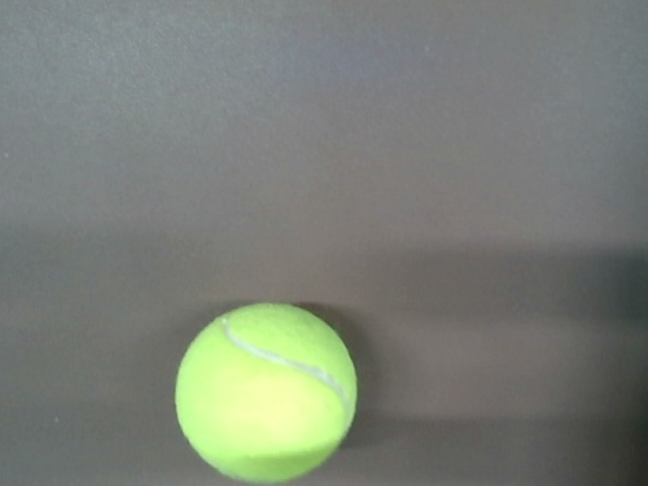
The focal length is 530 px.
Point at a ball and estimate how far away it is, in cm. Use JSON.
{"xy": [265, 379], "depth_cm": 17.4}
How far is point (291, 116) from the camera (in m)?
0.201
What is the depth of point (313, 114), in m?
0.201
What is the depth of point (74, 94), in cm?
19.7
